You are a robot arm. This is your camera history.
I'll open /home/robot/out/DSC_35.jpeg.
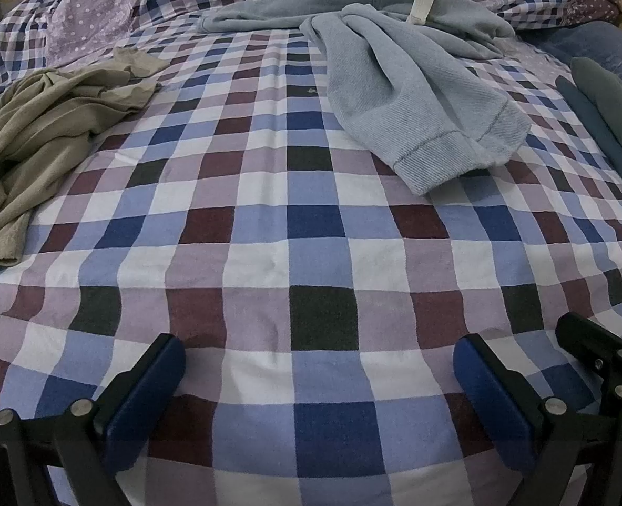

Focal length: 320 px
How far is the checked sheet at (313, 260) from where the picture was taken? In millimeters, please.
131mm.

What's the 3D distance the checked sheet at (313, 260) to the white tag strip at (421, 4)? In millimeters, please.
422mm.

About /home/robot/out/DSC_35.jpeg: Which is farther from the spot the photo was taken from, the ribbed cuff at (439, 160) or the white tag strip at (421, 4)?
The white tag strip.

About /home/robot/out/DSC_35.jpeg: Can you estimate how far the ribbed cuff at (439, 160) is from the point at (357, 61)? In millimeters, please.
104mm.

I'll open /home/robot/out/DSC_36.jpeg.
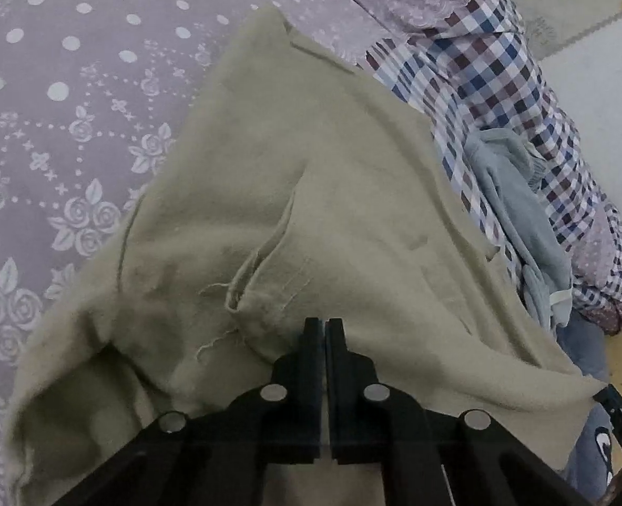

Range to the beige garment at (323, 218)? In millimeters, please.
148mm.

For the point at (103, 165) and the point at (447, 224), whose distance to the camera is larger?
The point at (447, 224).

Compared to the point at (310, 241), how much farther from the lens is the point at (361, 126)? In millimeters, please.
78mm.

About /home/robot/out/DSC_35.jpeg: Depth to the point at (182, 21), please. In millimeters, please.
449mm.

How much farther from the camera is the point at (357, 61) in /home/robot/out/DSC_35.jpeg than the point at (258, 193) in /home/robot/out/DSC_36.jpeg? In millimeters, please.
57mm.

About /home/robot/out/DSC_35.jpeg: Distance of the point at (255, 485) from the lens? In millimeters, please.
76mm.

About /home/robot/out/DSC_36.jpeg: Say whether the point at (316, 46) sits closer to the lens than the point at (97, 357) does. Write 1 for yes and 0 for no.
0

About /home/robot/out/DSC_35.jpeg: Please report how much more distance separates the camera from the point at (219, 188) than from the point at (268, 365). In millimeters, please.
59mm.

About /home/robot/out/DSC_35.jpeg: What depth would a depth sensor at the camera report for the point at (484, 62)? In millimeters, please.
336mm.

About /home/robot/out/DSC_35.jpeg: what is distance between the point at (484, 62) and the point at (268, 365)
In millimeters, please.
451mm.

